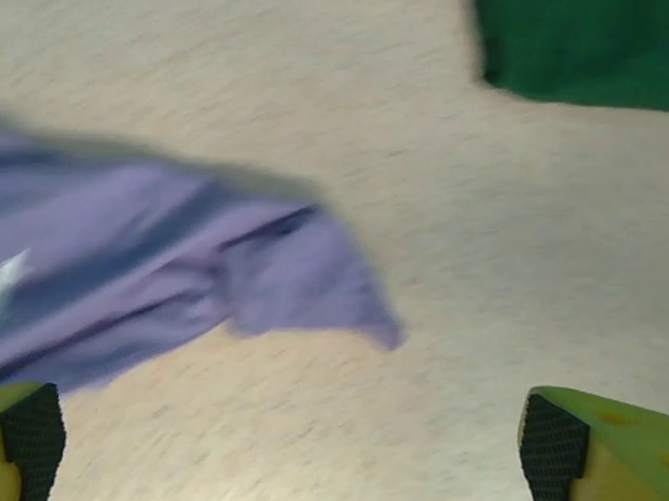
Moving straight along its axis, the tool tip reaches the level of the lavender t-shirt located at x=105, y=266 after 19.5 centimeters.
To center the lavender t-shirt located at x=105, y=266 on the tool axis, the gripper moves 10.0 centimeters to the left and 10.0 centimeters down.
